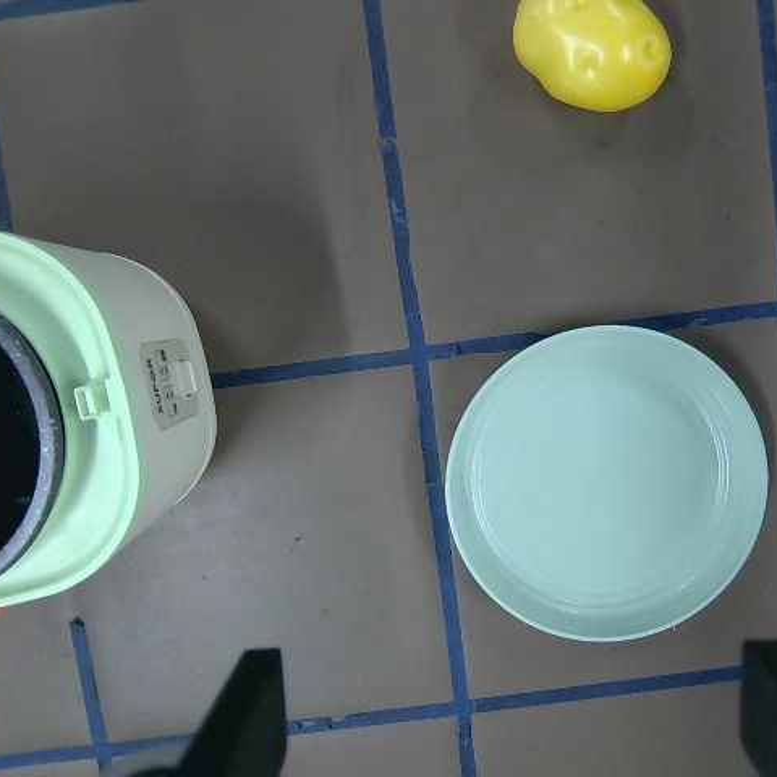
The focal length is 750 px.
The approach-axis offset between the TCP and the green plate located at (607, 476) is 32.1 centimetres.
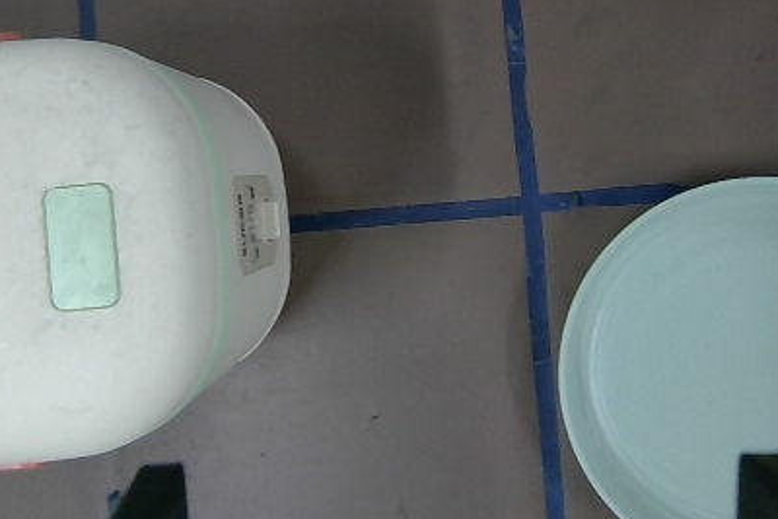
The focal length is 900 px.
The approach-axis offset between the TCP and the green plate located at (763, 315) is 29.8 centimetres.
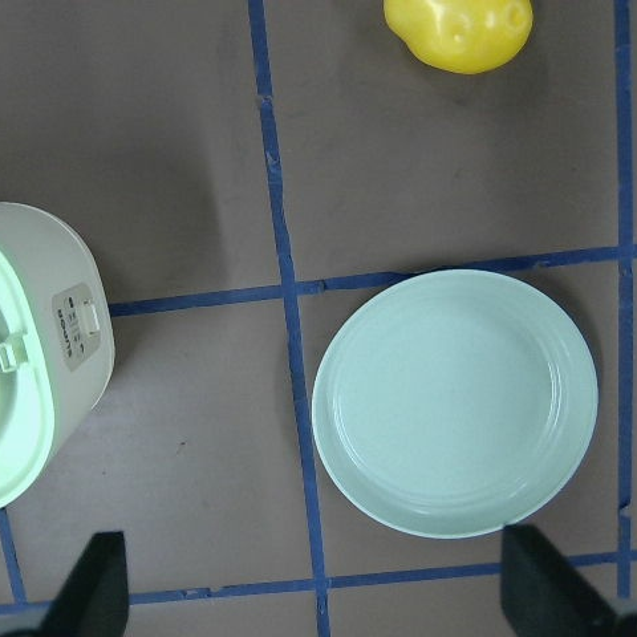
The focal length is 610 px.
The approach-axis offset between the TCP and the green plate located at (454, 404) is 29.0 centimetres.
